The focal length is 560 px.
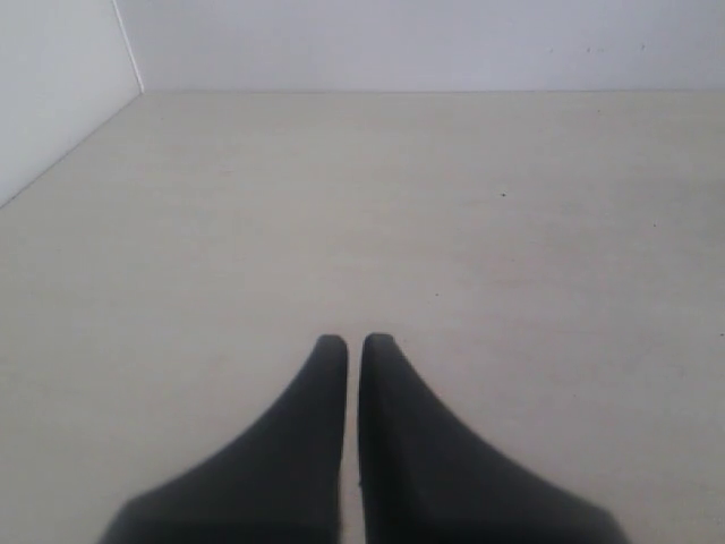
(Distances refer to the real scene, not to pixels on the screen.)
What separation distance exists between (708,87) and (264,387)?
56.8cm

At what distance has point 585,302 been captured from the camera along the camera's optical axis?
0.368m

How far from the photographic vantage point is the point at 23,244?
0.476 meters

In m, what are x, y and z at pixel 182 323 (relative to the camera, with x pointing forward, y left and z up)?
(0.382, 0.121, -0.053)

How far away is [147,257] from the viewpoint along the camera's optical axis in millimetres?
447

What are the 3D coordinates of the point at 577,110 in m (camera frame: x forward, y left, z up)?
(0.600, -0.232, 0.145)

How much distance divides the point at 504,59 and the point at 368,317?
15.52 inches

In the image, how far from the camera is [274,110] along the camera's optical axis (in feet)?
2.191

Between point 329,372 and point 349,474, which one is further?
point 349,474

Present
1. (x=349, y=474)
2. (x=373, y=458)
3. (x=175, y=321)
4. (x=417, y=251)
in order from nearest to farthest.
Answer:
(x=373, y=458) → (x=349, y=474) → (x=175, y=321) → (x=417, y=251)

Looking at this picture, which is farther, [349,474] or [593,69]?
[593,69]

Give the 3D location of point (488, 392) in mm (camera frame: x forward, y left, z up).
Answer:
(316, -72, -82)

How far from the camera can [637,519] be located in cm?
25.4

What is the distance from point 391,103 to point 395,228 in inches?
9.98

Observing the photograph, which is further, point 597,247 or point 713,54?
point 713,54

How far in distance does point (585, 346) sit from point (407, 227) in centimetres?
16.9

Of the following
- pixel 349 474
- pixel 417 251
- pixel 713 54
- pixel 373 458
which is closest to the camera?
pixel 373 458

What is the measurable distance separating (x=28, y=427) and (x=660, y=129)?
22.64 inches

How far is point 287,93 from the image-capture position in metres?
0.707

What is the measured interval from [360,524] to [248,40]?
22.57 inches

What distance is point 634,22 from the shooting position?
1.894 ft

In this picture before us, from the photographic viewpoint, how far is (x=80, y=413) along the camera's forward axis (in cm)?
32.8

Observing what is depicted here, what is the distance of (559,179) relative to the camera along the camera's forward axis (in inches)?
19.33
